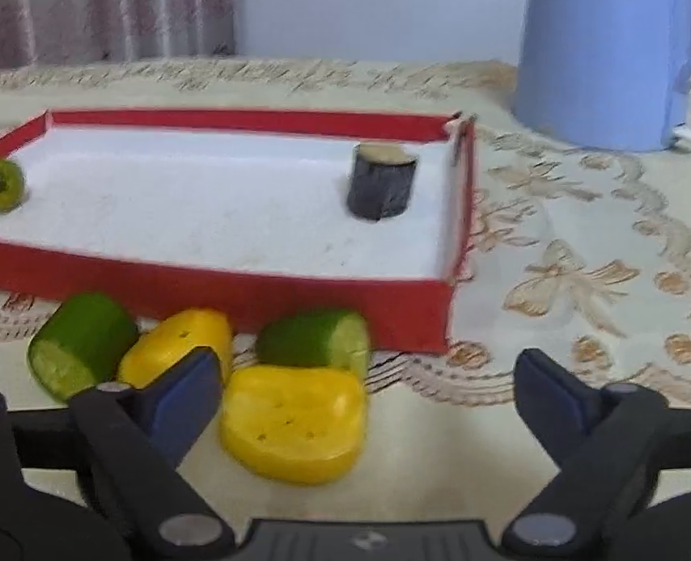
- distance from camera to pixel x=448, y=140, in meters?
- approximately 0.37 meters
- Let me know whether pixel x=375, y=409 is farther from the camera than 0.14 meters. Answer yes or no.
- yes
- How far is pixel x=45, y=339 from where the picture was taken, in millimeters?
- approximately 199 millimeters
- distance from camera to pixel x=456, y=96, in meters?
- approximately 0.53 meters
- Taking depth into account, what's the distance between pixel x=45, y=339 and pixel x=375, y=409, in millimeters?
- approximately 122 millimeters
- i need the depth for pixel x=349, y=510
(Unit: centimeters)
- approximately 18 centimeters
